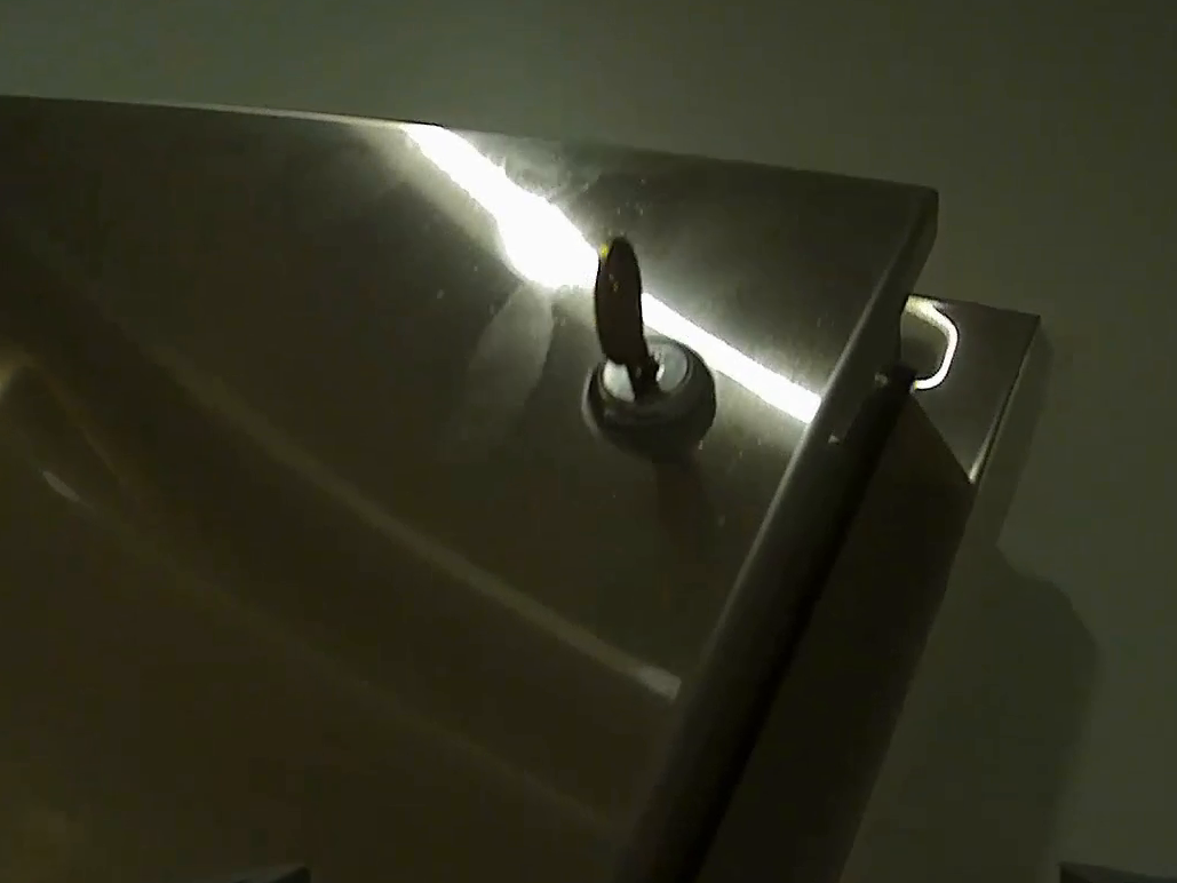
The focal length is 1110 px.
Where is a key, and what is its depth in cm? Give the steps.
Position in the image: (618, 304)
Endpoints: (608, 243), (632, 382)
Size in the image = sqrt((632 - 608)**2 + (382 - 243)**2) = 141 px
Actual size ~ 2.4 cm
Depth = focal length * actual size / size in the image = 1110 * 2.4 / 141 = 18.9 cm
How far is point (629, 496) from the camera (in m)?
0.186
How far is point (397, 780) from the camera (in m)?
0.160
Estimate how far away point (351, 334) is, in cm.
22.2
